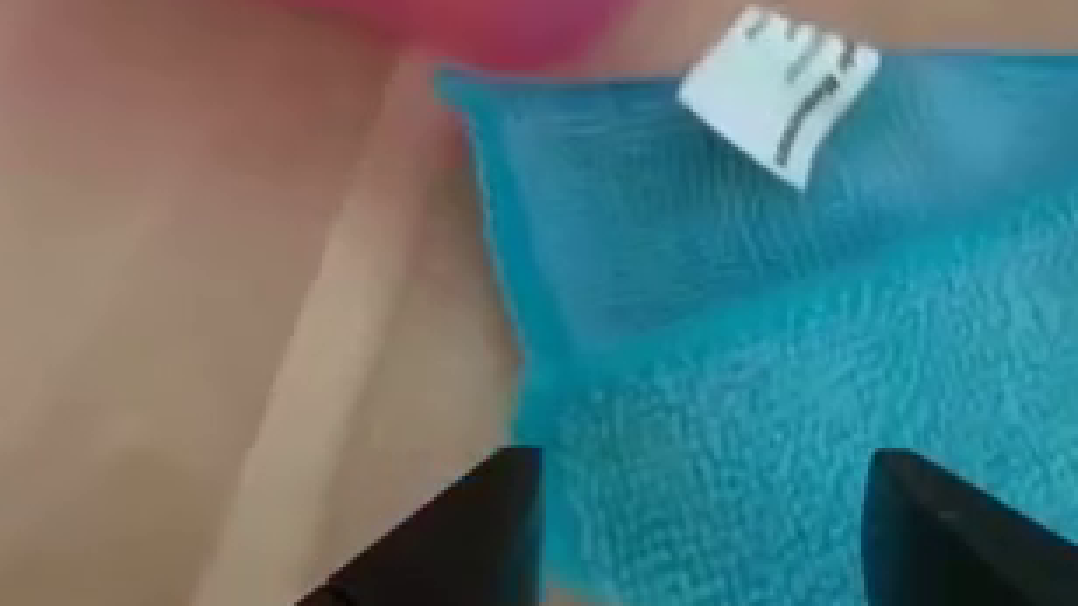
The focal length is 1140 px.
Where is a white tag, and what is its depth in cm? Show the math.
Position in the image: (778, 92)
Opposite edges: (714, 46), (839, 122)
Apparent size = √((839 - 714)² + (122 - 46)²) = 146 px
True size ≈ 2.1 cm
Distance = focal length · true size / apparent size = 1140 · 2.1 / 146 = 16.4 cm
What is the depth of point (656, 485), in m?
0.13
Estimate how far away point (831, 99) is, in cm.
15.7
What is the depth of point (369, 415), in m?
0.15
